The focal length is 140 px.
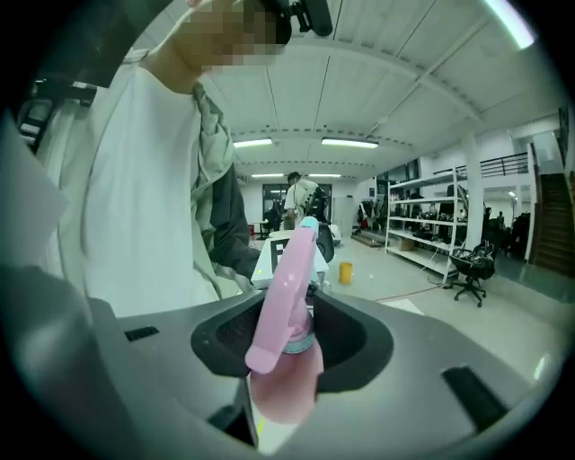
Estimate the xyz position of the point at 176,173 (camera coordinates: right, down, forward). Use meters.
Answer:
(-0.170, -0.076, 0.159)

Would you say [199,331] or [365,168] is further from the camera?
[365,168]

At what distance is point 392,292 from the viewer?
5.504 ft

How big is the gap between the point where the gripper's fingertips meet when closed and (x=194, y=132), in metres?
0.28

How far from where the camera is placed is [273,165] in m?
4.39

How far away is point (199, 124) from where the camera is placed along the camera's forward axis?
0.623ft

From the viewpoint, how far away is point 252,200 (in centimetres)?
491.2

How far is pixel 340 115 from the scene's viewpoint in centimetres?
195.3

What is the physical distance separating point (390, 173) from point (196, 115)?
17.089 ft

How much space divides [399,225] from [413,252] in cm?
87.5

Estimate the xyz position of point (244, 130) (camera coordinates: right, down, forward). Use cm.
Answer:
(-99.6, -202.7, 249.0)

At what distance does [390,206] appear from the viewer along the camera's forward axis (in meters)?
3.13

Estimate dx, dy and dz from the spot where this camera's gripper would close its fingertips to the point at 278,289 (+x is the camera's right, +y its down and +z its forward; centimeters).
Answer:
(-0.1, -1.2, -2.5)

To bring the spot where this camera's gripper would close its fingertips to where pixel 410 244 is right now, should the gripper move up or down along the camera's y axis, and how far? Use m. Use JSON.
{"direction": "down", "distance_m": 0.425}

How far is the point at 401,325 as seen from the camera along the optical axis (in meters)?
0.05

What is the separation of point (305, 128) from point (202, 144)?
2.98m

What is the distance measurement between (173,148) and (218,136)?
0.10m

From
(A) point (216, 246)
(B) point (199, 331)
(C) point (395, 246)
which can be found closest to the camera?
(B) point (199, 331)

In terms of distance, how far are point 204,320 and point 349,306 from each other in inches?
3.23

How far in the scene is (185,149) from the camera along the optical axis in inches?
6.69

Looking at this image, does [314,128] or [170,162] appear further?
[314,128]

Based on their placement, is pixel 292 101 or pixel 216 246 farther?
pixel 292 101

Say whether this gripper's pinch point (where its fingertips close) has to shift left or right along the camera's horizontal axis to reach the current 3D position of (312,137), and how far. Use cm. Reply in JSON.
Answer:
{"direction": "right", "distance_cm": 45.6}

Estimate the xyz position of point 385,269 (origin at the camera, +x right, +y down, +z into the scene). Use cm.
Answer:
(192.3, 91.2, 237.2)

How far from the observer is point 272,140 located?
8.837 feet

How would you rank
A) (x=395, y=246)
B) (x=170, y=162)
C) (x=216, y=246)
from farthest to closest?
(x=395, y=246) > (x=216, y=246) > (x=170, y=162)

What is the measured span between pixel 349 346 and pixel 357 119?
3049 mm
